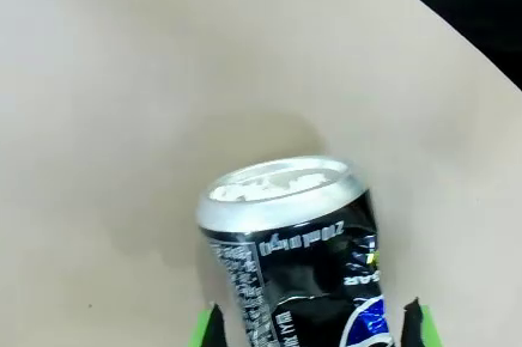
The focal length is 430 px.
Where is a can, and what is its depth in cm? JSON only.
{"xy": [290, 229], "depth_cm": 10.9}
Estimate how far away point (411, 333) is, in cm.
13.4
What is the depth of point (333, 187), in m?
0.112
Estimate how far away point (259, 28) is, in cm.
13.9
